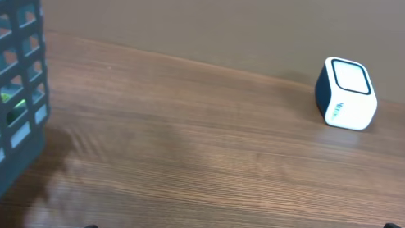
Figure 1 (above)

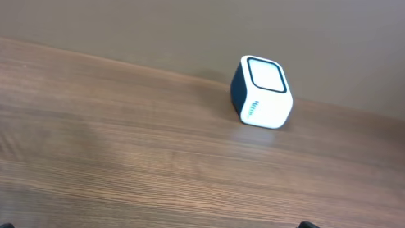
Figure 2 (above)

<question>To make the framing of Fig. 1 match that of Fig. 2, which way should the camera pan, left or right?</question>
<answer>Right</answer>
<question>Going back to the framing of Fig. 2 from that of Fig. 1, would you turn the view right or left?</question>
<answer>Right</answer>
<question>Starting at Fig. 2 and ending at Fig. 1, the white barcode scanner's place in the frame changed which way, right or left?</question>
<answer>Right</answer>
